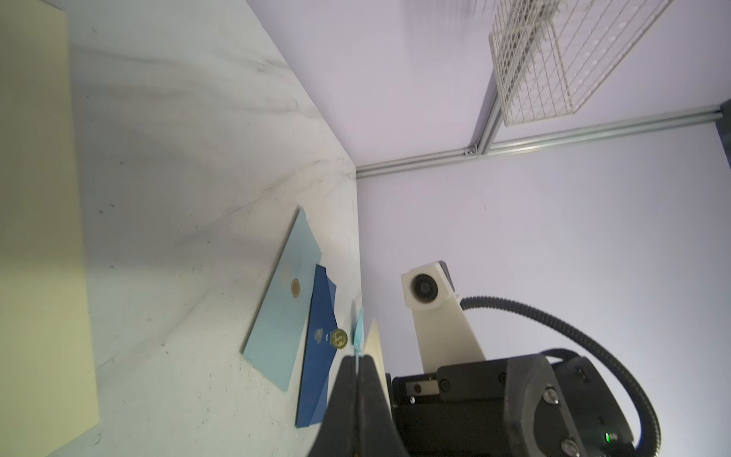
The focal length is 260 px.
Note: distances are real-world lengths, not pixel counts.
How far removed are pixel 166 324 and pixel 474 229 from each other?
0.755 meters

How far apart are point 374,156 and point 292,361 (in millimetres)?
600

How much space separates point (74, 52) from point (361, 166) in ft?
2.418

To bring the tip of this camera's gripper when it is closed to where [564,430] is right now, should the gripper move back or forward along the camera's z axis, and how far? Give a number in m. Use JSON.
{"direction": "forward", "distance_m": 0.040}

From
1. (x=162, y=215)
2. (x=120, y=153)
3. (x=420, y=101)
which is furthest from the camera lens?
(x=420, y=101)

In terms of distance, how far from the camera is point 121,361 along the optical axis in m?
0.161

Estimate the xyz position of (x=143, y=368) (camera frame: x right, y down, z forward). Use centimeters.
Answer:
(-14.6, 9.1, 17.4)

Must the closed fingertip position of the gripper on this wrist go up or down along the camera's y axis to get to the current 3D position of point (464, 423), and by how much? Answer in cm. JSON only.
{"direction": "down", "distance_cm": 7.5}

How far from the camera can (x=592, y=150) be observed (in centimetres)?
71.8

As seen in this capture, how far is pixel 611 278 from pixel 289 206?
0.818 metres

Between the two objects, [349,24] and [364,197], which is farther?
[364,197]

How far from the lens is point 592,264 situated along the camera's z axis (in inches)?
26.61

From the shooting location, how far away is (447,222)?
78.9 cm

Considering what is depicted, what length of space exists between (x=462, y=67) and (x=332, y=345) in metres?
0.527

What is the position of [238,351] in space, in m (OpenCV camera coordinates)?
(-0.122, 0.119, 0.260)

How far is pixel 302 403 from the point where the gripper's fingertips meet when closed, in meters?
0.333

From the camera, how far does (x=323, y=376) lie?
0.387 metres

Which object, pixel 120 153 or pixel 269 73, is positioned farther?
pixel 269 73

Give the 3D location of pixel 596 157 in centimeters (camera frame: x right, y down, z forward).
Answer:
(66.2, -17.6, 71.3)

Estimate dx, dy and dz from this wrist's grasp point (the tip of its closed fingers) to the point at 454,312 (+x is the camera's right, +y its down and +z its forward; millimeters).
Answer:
(75, 14, 107)

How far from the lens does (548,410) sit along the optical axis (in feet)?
0.458

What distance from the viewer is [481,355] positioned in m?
0.192

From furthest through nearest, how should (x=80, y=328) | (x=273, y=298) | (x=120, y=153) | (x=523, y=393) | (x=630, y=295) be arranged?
(x=630, y=295) → (x=273, y=298) → (x=120, y=153) → (x=80, y=328) → (x=523, y=393)

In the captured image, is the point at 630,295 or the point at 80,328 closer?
the point at 80,328

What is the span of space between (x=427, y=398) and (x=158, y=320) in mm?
207

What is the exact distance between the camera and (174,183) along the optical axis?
0.209 meters

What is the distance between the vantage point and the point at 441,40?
1.415 ft
